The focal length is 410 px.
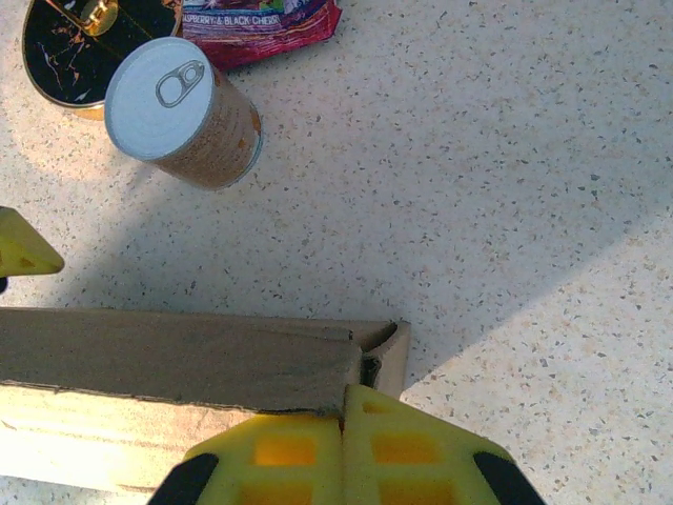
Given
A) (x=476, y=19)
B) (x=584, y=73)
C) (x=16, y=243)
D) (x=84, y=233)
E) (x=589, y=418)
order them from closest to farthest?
(x=16, y=243) → (x=589, y=418) → (x=584, y=73) → (x=476, y=19) → (x=84, y=233)

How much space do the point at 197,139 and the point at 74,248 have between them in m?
0.163

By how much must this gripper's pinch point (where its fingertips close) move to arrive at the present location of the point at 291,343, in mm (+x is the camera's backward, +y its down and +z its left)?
(-13, -12, 13)

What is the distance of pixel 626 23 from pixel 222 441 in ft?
0.971

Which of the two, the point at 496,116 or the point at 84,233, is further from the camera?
the point at 84,233

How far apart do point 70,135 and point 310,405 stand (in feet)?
1.173

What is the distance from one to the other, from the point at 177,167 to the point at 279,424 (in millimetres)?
210

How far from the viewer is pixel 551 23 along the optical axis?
9.60 inches

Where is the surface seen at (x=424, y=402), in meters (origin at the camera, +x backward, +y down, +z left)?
(-0.233, 0.083, -0.049)

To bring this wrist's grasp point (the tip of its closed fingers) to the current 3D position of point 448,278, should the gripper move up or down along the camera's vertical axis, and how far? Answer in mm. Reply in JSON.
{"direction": "up", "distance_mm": 22}

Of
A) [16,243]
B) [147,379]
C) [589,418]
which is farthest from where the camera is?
[589,418]

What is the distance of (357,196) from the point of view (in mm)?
261

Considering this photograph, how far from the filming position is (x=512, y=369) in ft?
0.732

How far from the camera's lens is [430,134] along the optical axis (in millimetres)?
254

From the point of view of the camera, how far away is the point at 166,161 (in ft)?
0.773

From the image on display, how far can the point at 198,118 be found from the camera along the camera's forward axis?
0.227m

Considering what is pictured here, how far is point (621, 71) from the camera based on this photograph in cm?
23.0

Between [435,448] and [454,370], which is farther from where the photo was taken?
[454,370]

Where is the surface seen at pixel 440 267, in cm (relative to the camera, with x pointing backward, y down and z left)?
(-24.1, 0.6, -6.0)

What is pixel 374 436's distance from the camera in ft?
0.229

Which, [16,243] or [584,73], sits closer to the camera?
[16,243]

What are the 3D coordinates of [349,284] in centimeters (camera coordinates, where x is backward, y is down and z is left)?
(-25.4, 1.7, -0.7)

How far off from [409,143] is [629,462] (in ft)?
0.680

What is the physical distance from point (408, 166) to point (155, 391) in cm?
20.3

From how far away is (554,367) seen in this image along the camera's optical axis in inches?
8.57

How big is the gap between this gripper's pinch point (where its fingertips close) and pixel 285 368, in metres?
0.016

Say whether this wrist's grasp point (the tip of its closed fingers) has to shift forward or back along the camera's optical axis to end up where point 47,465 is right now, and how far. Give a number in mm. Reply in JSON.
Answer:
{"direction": "forward", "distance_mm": 27}
